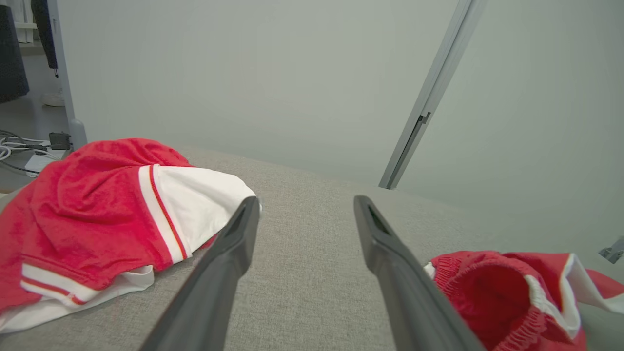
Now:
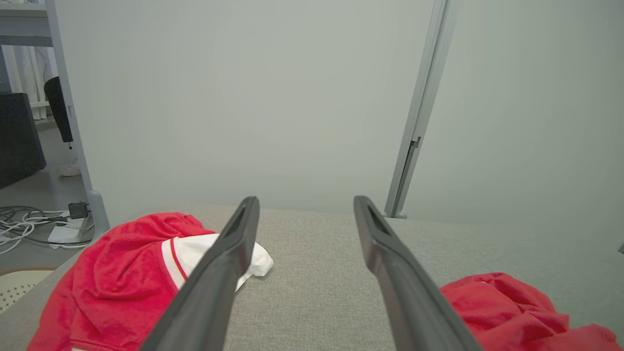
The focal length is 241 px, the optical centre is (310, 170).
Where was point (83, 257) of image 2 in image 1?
[47, 169]
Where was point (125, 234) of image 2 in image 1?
[99, 152]
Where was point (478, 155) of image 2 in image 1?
[483, 142]
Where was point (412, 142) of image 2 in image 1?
[421, 117]
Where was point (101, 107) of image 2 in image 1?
[90, 26]
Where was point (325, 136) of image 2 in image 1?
[331, 96]
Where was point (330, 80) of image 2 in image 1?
[346, 34]
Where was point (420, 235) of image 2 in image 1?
[415, 208]
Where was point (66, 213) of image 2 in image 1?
[46, 143]
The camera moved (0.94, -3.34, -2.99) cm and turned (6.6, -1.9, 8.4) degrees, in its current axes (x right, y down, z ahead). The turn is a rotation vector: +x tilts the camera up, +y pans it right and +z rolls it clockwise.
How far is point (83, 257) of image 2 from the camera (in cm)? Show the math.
Same point in image 1: (47, 169)
Lens distortion: too large to triangulate
Estimated depth ≈ 25.1 cm
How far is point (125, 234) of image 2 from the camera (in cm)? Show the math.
Same point in image 1: (99, 152)
Lens distortion: too large to triangulate
Estimated depth ≈ 27.0 cm
